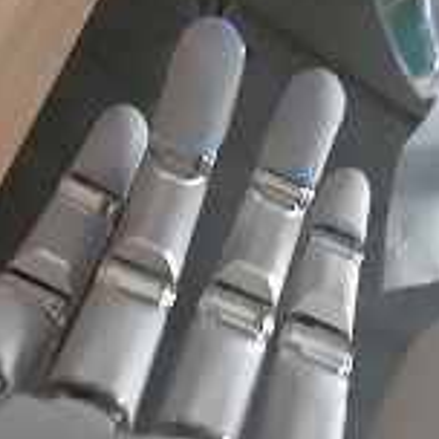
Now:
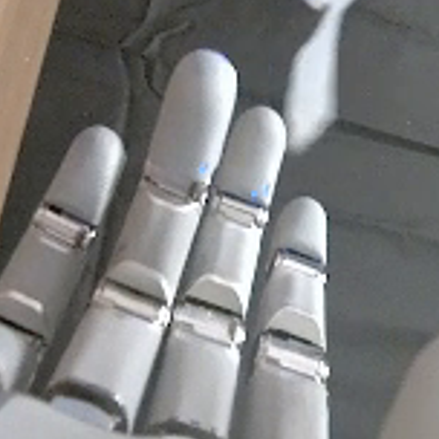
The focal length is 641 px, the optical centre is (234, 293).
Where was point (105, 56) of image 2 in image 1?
out of view
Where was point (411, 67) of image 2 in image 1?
out of view
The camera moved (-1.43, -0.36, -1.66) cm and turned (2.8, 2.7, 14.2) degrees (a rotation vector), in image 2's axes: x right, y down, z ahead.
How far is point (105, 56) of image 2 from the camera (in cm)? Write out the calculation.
Match in image 1: out of view, so can't triangulate
Depth ≈ 57.7 cm
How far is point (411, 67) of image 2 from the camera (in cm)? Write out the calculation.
Match in image 1: out of view, so can't triangulate
Depth ≈ 63.8 cm
